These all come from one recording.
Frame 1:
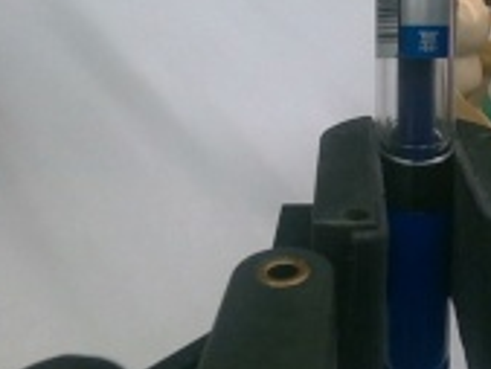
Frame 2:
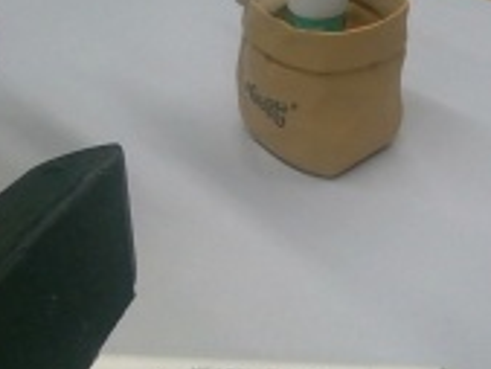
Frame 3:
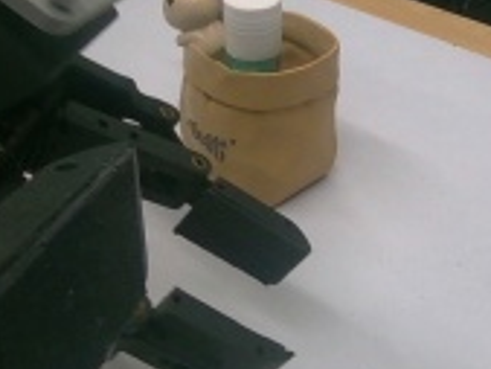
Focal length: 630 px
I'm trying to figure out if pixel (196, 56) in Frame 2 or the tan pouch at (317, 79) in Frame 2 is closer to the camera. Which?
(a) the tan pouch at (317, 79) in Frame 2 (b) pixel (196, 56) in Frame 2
(a)
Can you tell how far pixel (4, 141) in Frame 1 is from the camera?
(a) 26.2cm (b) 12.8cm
(a)
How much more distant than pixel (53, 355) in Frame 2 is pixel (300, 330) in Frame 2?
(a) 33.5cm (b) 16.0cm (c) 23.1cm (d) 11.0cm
(b)
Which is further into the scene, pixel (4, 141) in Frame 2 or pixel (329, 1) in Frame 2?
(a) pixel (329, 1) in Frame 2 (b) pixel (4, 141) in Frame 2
(b)
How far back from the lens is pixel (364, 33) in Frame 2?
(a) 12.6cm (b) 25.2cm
(b)
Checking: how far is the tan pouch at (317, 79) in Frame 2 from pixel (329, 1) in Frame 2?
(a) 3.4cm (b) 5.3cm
(a)
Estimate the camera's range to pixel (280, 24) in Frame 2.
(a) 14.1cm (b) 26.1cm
(b)
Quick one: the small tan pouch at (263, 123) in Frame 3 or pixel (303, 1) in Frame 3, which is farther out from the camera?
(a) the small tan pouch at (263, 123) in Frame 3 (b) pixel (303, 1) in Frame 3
(b)
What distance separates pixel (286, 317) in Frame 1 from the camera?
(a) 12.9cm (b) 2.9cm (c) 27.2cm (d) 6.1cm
(d)
